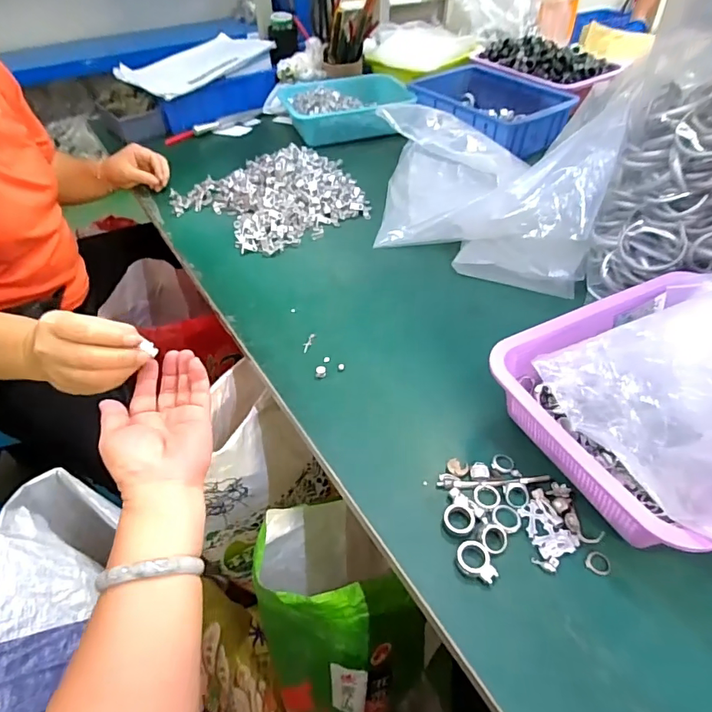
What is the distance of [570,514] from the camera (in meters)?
0.409

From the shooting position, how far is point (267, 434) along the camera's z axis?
612mm

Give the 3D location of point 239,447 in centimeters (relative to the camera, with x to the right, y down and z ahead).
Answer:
(-13.9, 10.9, 56.2)

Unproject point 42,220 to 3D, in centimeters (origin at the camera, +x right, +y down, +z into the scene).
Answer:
(-49.4, -21.3, 74.3)

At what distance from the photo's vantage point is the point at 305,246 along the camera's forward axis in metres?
0.716

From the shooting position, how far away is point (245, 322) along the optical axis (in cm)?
59.5

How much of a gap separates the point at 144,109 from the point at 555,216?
881 mm

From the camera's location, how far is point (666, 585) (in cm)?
36.7

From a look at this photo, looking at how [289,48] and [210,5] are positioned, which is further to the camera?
[210,5]

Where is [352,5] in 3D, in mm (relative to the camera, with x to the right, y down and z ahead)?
(-8, -753, 1011)

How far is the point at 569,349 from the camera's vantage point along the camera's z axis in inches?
17.61

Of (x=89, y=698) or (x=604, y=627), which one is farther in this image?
(x=604, y=627)

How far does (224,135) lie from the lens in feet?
3.336

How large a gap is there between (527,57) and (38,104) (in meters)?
2.288

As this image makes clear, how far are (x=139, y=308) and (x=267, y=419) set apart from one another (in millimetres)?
609

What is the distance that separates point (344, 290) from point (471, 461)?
0.967 feet

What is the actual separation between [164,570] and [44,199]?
0.699 metres

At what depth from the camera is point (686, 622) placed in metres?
0.349

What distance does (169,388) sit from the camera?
0.428 metres

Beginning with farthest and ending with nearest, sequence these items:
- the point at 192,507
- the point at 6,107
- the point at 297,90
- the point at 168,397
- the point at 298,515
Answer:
the point at 297,90
the point at 6,107
the point at 298,515
the point at 168,397
the point at 192,507

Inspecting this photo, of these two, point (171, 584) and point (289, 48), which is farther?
point (289, 48)

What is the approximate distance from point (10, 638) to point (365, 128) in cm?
96.7

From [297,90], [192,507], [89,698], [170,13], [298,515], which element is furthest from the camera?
[170,13]
